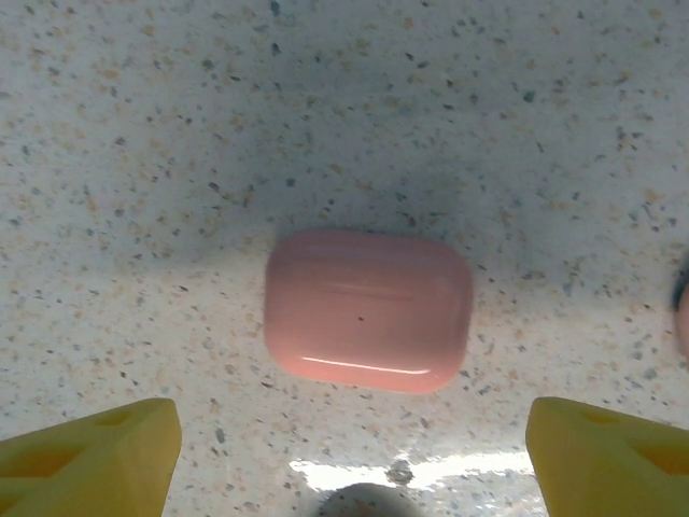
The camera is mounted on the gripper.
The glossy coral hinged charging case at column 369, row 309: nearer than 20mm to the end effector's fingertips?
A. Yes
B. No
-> B.
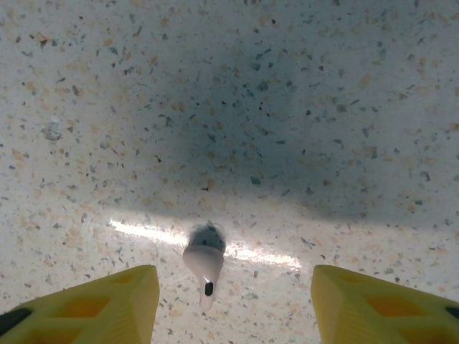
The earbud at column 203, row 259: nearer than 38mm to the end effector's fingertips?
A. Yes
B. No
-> A.
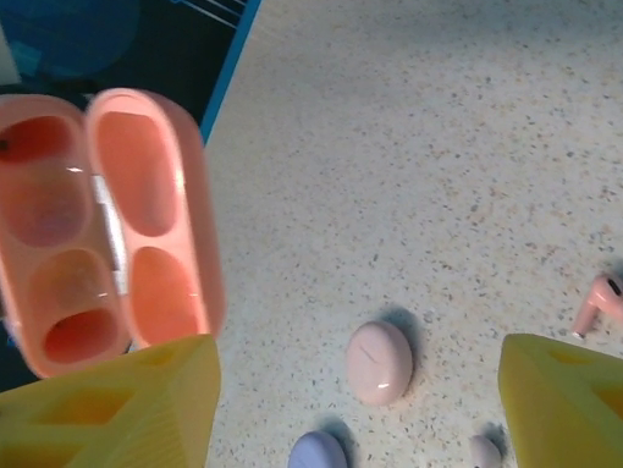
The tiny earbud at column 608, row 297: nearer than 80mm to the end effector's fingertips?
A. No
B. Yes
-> A.
